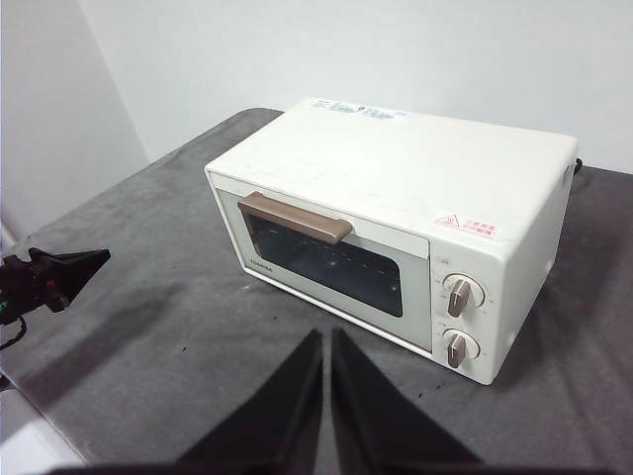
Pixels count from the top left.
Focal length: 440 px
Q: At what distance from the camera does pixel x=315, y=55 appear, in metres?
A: 0.96 m
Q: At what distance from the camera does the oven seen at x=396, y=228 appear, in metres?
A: 0.40 m
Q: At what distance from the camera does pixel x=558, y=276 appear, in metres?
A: 0.58 m
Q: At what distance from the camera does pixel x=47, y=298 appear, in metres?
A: 0.52 m
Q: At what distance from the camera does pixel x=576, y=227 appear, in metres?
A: 0.64 m
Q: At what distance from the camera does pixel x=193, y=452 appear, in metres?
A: 0.07 m
